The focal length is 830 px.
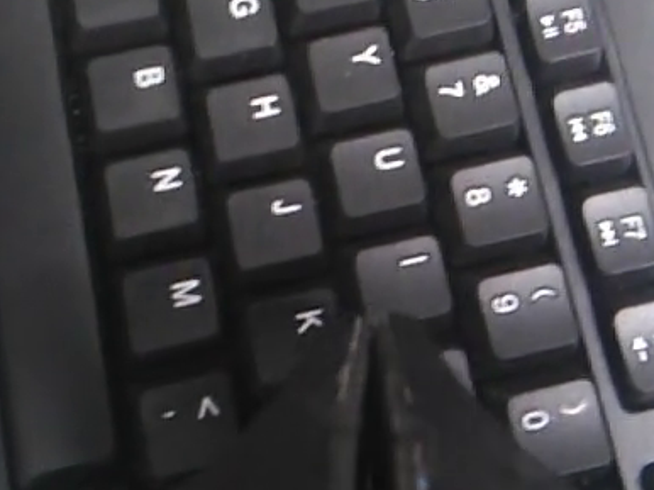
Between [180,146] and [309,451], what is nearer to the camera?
[309,451]

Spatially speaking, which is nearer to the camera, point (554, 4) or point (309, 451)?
point (309, 451)

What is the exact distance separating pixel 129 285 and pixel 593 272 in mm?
76

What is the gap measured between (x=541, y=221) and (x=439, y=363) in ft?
0.16

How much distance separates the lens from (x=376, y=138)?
5.55 inches

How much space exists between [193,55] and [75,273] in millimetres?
42

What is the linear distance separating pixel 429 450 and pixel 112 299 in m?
0.08

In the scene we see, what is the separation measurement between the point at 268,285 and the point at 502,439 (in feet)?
0.21

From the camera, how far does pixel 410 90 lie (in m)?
0.14

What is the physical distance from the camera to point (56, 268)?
0.14 m

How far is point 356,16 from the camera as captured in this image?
0.15 m

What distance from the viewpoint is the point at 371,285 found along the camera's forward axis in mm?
138

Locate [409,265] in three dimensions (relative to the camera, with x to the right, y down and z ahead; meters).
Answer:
(0.014, 0.003, 0.138)

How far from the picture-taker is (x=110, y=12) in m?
0.14

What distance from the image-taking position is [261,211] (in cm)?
14.0

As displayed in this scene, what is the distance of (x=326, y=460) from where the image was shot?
7.8 cm

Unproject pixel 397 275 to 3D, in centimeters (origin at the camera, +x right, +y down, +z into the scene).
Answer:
(1.2, 0.5, 13.8)

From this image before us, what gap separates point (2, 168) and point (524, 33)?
0.304 feet

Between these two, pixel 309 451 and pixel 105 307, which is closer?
pixel 309 451

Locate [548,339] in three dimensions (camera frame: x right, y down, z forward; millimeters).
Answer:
(36, 15, 136)

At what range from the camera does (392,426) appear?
8.8cm
